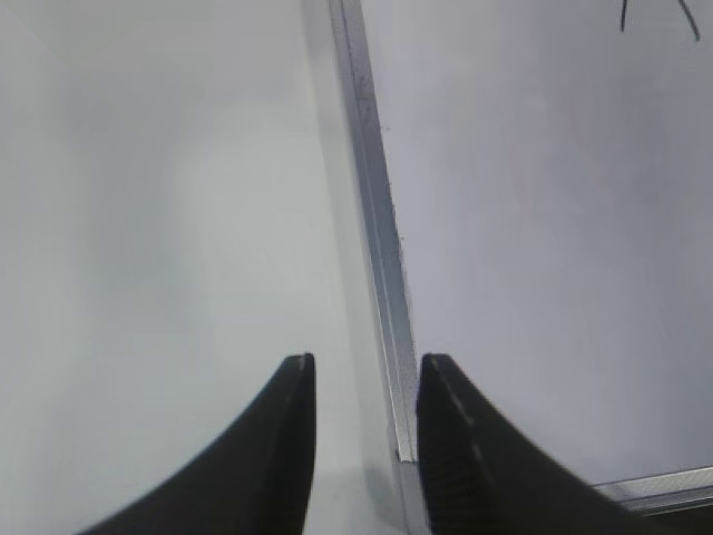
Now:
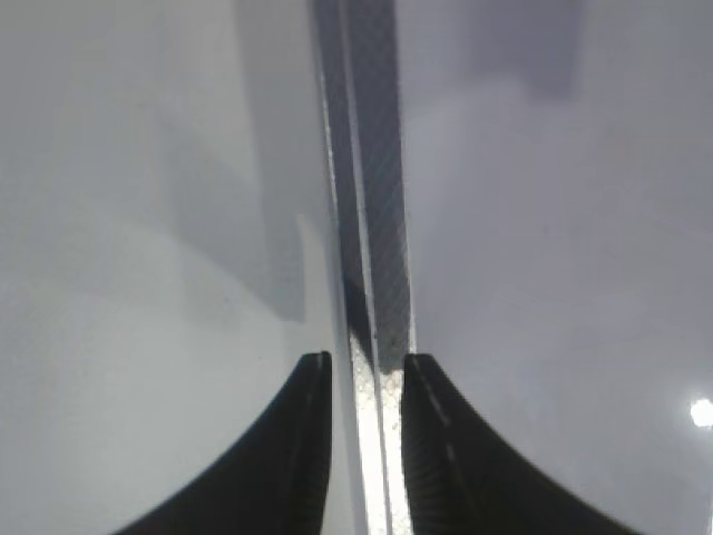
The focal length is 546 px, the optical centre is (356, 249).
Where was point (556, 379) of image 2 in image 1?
[458, 131]
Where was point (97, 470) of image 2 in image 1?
[218, 181]
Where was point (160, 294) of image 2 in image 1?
[253, 84]
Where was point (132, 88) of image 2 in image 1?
out of view
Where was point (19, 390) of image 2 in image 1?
[185, 135]
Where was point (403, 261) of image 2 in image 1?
[367, 62]
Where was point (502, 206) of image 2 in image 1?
[414, 39]
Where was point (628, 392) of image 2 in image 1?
[501, 139]
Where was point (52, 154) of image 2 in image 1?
[212, 22]
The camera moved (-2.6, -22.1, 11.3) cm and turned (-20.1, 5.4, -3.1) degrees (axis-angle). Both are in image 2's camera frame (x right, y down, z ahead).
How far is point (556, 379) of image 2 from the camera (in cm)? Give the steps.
Match in image 1: (458, 131)
Lens distortion: small
Corrected for the turn = (458, 131) rotated by (20.1, -5.4, 3.1) degrees = (429, -87)
Shift in y = -87 - 379 = -466 px
Pixels from centre = -87 - 249 = -336 px
Depth = (focal length * move down - pixels from centre * move ahead) / shift = (546 * (-22.1) - (-336) * 11.3) / (-466) = (-12066.6 - (-3796.8)) / (-466) = -8269.8 / (-466) = 17.7 cm
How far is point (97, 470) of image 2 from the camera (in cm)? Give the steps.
Match in image 1: (218, 181)
Lens distortion: small
Corrected for the turn = (218, 181) rotated by (20.1, -5.4, 3.1) degrees = (151, -48)
Shift in y = -48 - 470 = -518 px
Pixels from centre = -48 - 249 = -297 px
Depth = (focal length * move down - pixels from centre * move ahead) / shift = (546 * (-22.1) - (-297) * 11.3) / (-518) = (-12066.6 - (-3356.1)) / (-518) = -8710.5 / (-518) = 16.8 cm
